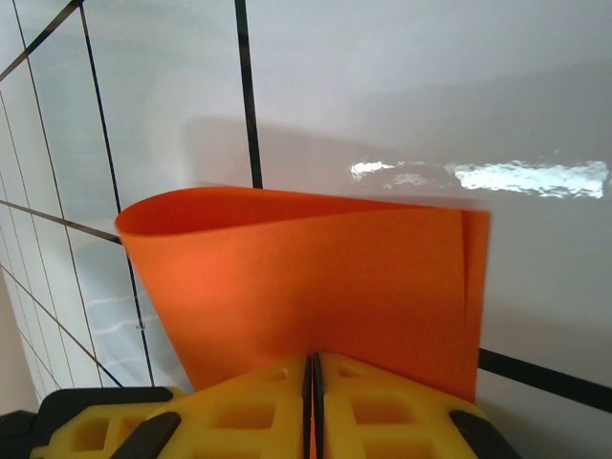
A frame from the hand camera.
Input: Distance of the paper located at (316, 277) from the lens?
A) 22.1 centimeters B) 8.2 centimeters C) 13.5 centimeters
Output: B
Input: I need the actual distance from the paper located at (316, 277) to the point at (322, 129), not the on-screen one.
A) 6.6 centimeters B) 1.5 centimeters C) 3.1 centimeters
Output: C
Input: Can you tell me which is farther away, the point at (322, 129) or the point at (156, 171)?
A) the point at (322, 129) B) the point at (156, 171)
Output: B
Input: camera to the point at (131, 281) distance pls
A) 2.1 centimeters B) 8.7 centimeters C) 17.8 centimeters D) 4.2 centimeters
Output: C
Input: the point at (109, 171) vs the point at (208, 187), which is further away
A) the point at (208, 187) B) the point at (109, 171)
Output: B
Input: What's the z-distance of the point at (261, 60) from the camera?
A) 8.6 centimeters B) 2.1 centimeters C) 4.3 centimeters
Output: A
